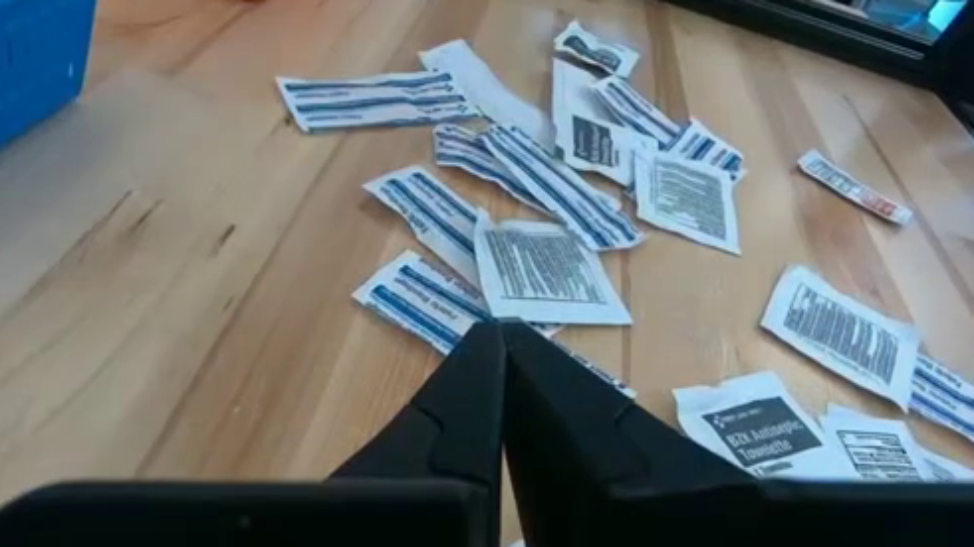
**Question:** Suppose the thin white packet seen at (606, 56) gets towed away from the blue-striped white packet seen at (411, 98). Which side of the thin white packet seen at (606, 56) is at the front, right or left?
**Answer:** right

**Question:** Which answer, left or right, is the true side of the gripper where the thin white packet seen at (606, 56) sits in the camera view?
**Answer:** right

